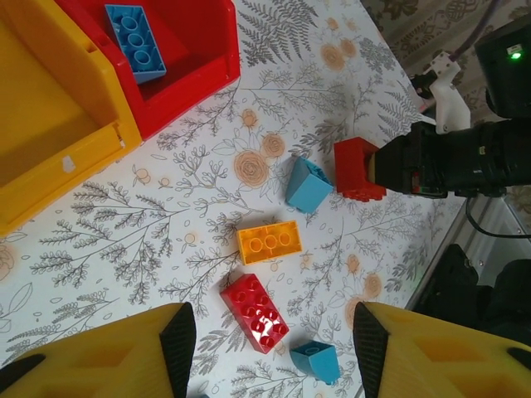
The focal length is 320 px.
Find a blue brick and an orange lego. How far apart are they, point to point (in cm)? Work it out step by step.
Blue brick: pixel (309, 186), depth: about 32.8 cm
Orange lego: pixel (268, 242), depth: about 30.7 cm
Difference across the image: about 6.7 cm
Depth difference = 32.8 - 30.7 = 2.1 cm
Straight-line distance = sqrt(difference across the image^2 + depth difference^2) = sqrt(6.7^2 + 2.1^2) = 7.0 cm
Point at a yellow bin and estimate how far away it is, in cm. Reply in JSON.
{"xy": [67, 122], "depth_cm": 25.4}
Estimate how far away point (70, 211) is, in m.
0.24
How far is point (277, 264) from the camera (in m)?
0.33
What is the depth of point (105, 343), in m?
0.07
